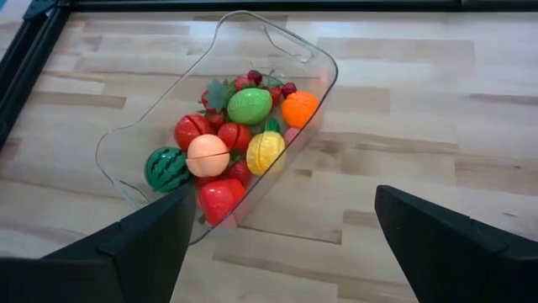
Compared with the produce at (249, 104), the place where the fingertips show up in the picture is lower.
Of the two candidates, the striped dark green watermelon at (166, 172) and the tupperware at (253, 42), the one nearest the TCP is the striped dark green watermelon.
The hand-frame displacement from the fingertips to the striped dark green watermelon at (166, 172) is 14cm left, 9cm down and 21cm forward.
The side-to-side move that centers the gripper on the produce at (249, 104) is 4cm left.
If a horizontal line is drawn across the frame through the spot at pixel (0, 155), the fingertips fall below it.
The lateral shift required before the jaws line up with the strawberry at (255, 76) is 3cm left.
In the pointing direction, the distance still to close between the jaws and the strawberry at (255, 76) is 32cm.
